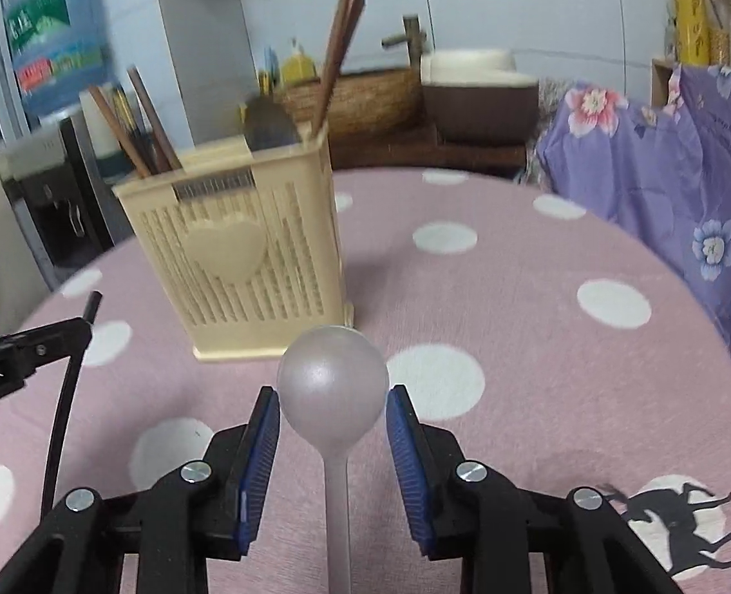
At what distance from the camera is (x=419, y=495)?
0.077m

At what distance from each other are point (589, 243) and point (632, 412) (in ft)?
0.736

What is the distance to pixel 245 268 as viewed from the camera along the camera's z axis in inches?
9.91

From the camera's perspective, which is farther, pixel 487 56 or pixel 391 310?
pixel 487 56

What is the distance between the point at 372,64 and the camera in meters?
1.054

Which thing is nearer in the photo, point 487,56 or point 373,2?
point 487,56

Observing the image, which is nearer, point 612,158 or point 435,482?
point 435,482

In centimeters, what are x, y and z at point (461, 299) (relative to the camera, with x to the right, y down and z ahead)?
(8.2, 0.2, 33.1)

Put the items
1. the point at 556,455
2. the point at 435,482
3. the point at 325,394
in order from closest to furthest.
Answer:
the point at 435,482 → the point at 325,394 → the point at 556,455

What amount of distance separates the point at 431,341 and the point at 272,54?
1175 millimetres

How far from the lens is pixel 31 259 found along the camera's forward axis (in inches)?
33.85

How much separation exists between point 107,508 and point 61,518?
11 millimetres

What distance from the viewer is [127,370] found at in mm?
301

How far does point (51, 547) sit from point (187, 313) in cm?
24.8

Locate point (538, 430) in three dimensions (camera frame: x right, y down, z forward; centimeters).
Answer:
(10.7, 8.1, 21.6)

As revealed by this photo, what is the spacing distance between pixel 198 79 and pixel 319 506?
3.498 feet

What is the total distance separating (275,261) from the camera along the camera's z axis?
0.820ft

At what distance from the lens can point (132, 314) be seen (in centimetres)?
37.6

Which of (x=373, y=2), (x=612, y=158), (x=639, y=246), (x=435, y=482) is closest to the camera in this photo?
(x=435, y=482)

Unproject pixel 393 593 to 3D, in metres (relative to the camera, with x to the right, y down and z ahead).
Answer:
(0.017, 0.141, 0.150)

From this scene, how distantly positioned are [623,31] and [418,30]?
63.2 cm

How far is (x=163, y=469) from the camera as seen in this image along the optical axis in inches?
8.58

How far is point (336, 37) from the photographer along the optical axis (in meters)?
0.210
